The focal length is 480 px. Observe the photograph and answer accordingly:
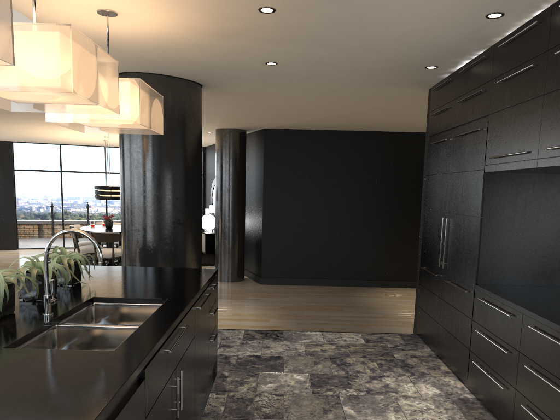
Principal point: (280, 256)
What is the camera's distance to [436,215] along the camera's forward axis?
4.48 metres

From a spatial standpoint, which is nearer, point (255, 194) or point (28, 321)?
point (28, 321)

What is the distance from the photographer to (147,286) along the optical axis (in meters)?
3.02

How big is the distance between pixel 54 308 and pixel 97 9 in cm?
181

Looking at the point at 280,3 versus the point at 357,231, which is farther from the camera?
the point at 357,231

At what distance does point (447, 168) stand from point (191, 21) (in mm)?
2441

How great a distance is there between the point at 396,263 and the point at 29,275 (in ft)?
22.8

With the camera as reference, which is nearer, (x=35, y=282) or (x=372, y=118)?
(x=35, y=282)

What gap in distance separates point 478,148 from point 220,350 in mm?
2741

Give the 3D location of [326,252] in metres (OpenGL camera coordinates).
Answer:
(0.83, 0.07, -8.59)

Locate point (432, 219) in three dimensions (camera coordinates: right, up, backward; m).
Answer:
(1.45, 0.36, -4.61)

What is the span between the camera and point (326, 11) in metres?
2.84

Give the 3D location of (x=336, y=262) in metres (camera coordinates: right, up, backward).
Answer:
(1.01, -0.12, -8.62)

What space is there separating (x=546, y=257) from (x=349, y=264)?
5.15 m

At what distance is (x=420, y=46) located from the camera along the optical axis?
3.47 metres

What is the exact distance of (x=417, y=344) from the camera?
15.5ft

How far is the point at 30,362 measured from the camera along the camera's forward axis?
66.6 inches

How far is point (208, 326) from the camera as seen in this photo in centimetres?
331

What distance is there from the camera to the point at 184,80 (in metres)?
4.69

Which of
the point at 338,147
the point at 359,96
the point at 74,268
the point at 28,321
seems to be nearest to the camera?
the point at 28,321

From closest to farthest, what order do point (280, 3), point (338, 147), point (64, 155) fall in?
point (280, 3) → point (338, 147) → point (64, 155)

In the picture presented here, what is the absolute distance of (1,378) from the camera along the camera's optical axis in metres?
1.55

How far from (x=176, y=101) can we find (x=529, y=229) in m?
3.30
